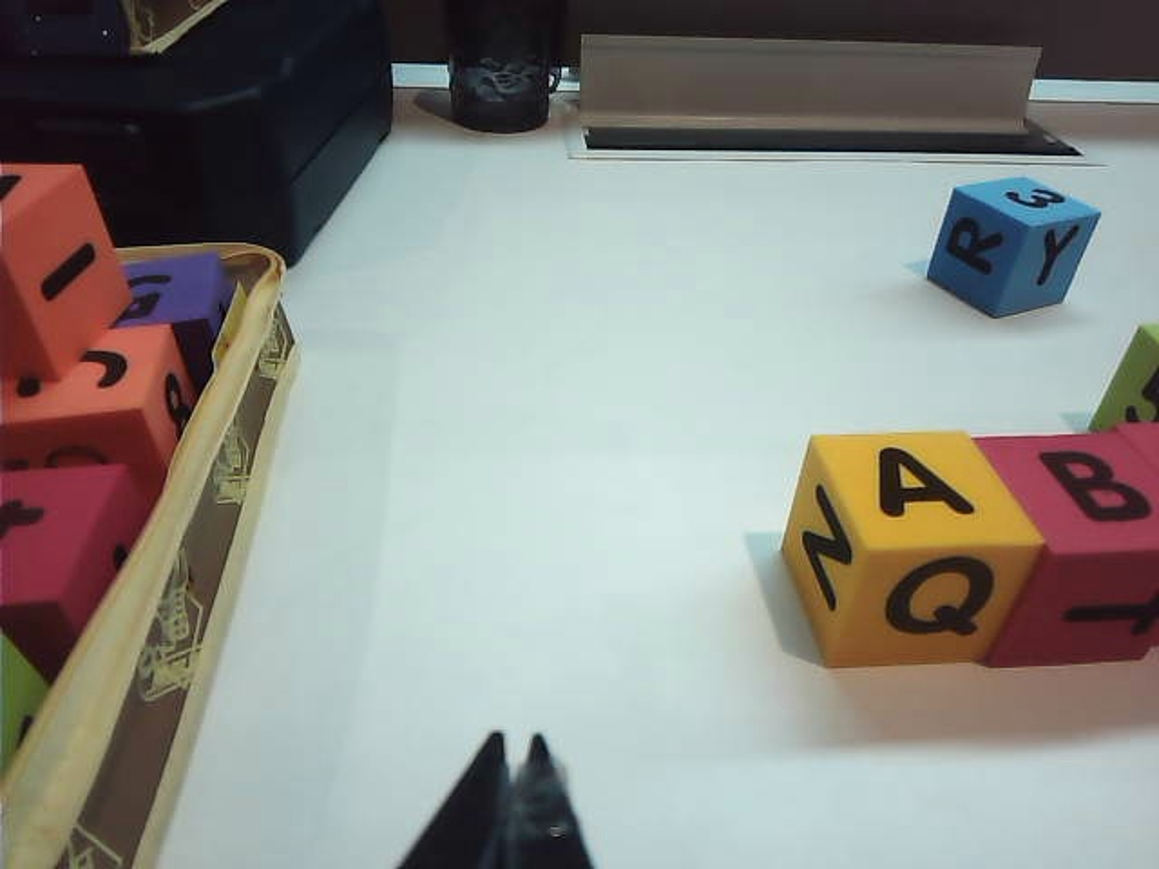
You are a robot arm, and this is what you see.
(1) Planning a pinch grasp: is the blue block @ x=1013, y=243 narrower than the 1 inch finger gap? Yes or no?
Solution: no
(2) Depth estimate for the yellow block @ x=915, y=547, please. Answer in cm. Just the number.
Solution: 21.9
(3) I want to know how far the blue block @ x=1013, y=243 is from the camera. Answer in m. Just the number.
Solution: 0.400
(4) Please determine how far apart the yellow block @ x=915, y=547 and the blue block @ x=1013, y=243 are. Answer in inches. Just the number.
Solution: 9.8
